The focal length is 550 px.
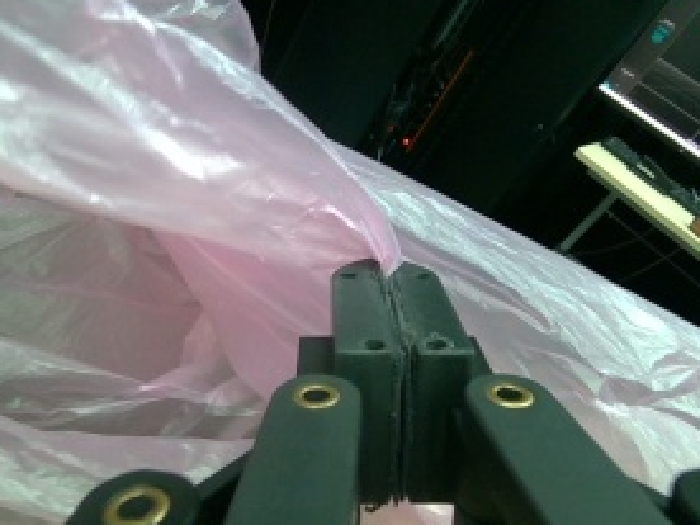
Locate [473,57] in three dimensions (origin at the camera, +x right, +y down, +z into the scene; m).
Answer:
(0.416, -0.696, 1.884)

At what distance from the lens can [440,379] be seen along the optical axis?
79 mm

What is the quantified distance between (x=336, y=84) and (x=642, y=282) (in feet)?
3.849

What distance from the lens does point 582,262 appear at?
1869 millimetres

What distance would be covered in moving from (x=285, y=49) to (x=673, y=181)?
111.6 cm

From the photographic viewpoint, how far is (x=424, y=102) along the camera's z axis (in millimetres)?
1984

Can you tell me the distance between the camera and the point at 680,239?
4.222 feet

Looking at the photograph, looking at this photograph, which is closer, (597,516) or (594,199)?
(597,516)

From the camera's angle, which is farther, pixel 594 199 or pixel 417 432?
pixel 594 199

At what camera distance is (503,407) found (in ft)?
0.224

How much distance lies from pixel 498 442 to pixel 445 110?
2.000 metres

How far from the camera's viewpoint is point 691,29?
1.509 metres

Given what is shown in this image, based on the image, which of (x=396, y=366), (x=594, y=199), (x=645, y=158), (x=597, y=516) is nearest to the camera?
(x=597, y=516)

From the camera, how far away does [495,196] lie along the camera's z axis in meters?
1.636

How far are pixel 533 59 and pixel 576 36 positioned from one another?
14.3cm

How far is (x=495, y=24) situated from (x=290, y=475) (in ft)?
6.584

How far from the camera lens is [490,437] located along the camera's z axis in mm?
63

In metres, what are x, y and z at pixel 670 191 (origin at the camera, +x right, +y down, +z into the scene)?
(0.832, -0.184, 1.448)

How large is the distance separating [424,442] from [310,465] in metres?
0.027

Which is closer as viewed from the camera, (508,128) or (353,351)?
(353,351)

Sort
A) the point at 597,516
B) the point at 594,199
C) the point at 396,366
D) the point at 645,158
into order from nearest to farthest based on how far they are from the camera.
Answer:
1. the point at 597,516
2. the point at 396,366
3. the point at 645,158
4. the point at 594,199

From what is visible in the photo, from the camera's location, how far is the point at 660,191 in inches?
56.54

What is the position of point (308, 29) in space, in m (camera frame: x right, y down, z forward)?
(-0.116, -0.641, 1.517)
